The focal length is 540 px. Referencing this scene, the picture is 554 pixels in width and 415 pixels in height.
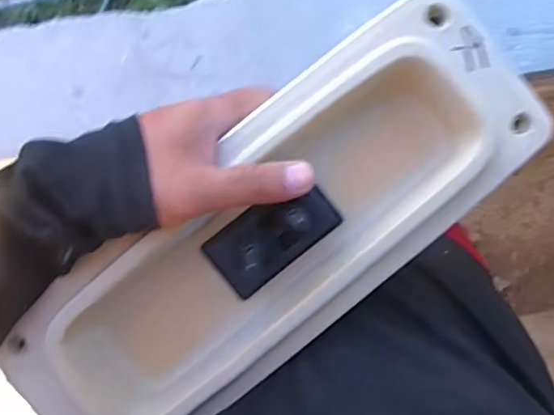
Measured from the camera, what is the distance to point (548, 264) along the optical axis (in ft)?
4.58

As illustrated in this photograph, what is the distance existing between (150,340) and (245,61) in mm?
270

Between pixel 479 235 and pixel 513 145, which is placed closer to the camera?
pixel 513 145

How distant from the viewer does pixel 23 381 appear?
0.31 meters

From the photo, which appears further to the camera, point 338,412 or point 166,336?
point 166,336

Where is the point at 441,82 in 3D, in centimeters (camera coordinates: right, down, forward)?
(9.6, -7.3, 30.8)

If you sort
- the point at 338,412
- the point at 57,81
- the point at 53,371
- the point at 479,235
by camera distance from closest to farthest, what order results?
1. the point at 338,412
2. the point at 53,371
3. the point at 57,81
4. the point at 479,235

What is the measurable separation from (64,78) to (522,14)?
1.342 feet

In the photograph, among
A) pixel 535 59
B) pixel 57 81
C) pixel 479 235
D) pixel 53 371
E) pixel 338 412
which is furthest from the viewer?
pixel 479 235

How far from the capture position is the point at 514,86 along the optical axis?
31.5 centimetres

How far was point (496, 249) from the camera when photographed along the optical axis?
1413 millimetres

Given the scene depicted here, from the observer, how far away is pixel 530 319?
52.61 inches

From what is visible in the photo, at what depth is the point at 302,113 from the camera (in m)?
0.31

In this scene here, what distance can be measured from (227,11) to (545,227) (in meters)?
1.22

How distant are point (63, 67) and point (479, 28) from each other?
0.36 meters

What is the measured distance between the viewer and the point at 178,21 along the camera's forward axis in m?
0.48

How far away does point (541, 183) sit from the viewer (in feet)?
4.57

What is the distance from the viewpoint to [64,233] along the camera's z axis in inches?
10.86

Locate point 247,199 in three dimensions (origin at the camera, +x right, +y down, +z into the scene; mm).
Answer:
(-15, -4, 282)

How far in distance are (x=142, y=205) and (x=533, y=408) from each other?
9.13 inches

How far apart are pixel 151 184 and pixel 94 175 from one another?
1.10 inches

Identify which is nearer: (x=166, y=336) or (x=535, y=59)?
(x=166, y=336)

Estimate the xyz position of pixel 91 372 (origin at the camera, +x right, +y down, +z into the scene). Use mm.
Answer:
(-107, 96, 314)
